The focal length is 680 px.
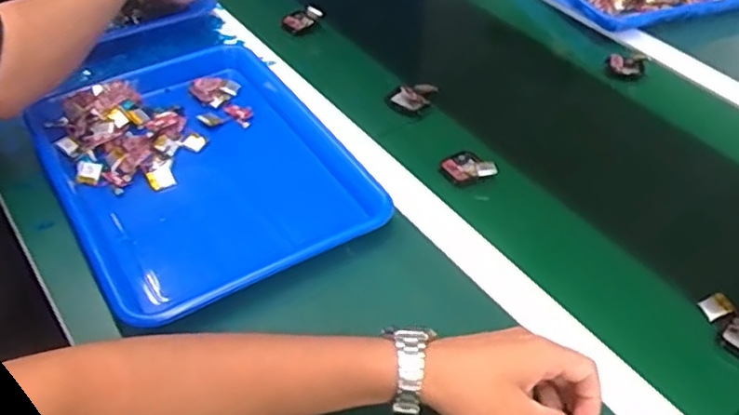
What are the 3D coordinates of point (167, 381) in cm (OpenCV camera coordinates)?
(-12.5, 10.8, 41.6)

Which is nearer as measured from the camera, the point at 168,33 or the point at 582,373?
the point at 582,373

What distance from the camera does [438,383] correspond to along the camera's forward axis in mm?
420

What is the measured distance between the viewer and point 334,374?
1.400 ft

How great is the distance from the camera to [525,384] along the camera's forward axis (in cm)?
42.1

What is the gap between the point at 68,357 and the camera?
0.419 m

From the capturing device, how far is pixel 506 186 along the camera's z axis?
658mm

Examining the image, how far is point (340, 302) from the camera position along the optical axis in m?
0.568

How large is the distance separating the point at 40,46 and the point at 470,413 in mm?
481

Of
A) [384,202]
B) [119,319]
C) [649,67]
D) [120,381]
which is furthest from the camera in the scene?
[649,67]

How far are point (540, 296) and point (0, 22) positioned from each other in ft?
1.648

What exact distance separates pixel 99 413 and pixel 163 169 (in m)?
0.285

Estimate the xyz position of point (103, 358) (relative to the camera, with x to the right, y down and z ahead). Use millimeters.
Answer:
(-165, 94, 419)

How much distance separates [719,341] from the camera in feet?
1.769

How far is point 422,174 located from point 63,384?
38.2cm

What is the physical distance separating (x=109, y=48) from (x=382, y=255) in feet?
1.391

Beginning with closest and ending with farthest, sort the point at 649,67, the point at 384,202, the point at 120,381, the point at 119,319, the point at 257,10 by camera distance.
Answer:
the point at 120,381
the point at 119,319
the point at 384,202
the point at 649,67
the point at 257,10

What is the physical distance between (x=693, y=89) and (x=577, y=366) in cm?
49.6

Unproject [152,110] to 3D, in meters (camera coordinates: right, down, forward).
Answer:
(-0.223, -0.100, 0.694)

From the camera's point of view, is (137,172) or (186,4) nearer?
(137,172)

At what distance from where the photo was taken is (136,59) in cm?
76.6

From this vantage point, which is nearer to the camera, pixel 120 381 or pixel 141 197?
pixel 120 381

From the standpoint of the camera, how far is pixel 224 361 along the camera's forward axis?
429 millimetres
